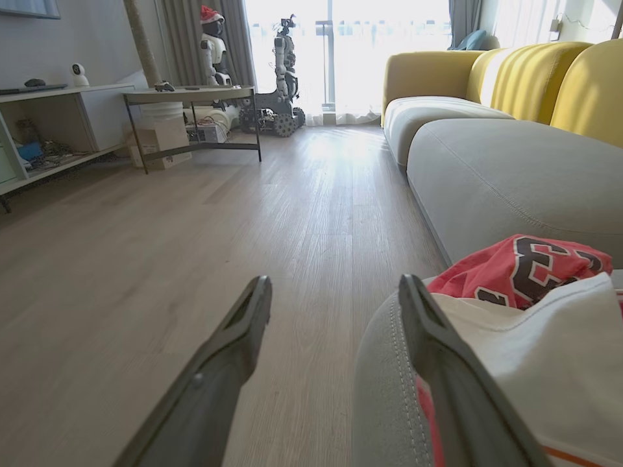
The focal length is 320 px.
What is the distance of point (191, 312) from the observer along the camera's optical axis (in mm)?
888

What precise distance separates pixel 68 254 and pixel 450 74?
2616 mm

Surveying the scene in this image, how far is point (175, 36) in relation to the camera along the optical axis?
10.403 ft

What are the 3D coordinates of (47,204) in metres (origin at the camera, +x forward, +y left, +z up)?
(1.731, 1.366, 0.150)

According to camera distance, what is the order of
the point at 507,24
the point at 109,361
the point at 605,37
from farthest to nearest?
1. the point at 507,24
2. the point at 605,37
3. the point at 109,361

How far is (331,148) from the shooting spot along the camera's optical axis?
2563 millimetres

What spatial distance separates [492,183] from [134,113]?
2.134 m

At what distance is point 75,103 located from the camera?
1.816 m

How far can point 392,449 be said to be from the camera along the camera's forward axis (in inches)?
9.84

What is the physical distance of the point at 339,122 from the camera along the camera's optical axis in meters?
3.695

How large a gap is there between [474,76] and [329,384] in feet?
7.980

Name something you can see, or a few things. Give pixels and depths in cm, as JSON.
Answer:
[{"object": "grey seat", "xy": [567, 188], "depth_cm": 57.5}, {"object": "low table", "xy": [191, 96], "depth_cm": 192.3}]

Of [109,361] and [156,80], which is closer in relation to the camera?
[109,361]

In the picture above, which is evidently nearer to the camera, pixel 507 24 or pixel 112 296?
pixel 112 296

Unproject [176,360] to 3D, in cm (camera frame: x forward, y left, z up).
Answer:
(74.1, 30.3, -28.5)

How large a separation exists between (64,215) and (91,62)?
138.7 centimetres

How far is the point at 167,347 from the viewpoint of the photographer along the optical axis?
78.3 centimetres

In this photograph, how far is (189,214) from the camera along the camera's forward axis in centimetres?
150.3
